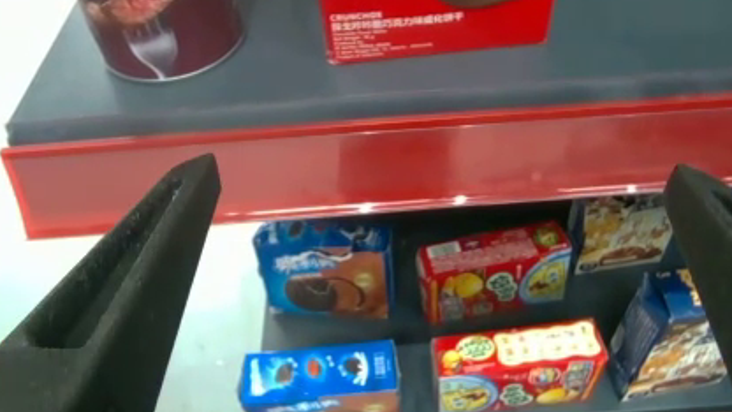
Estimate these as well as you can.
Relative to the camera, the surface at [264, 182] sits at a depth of 24.4 cm.
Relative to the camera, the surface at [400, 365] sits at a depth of 56.9 cm.
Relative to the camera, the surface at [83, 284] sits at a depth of 9.0 cm.
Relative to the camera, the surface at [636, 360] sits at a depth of 49.3 cm.
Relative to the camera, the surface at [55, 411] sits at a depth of 7.3 cm.
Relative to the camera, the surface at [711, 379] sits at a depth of 51.8 cm.
